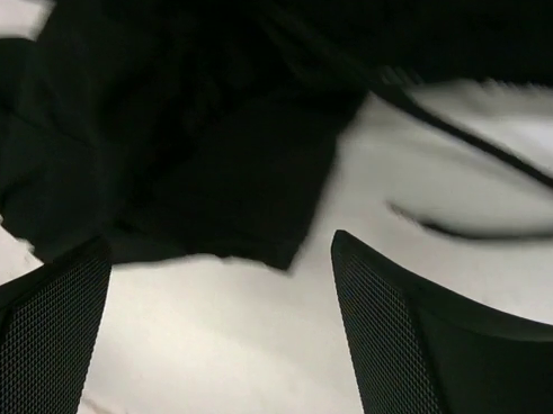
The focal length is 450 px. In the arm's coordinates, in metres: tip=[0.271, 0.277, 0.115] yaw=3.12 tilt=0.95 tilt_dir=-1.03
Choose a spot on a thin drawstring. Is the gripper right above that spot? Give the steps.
Thin drawstring: pixel (481, 149)
Where the gripper would land: (334, 207)
Gap right in the picture: about 0.063 m
Gap up in the picture: about 0.029 m
Picture right, in the arm's axes = (cos(yaw), sin(yaw)) = (cos(3.12), sin(3.12)) = (-1.000, 0.022)
Picture up, in the arm's axes = (-sin(yaw), cos(yaw)) = (-0.022, -1.000)
Move = gap right * picture right + gap up * picture up = 0.063 * (-1.000, 0.022) + 0.029 * (-0.022, -1.000) = (-0.064, -0.028) m
New position = tip + move = (0.271, 0.277) + (-0.064, -0.028) = (0.207, 0.249) m
Length of the move = sqrt((-0.064)^2 + (-0.028)^2) = 0.070 m
Lined up (within 0.02 m)? 0.070 >= 0.02, so no
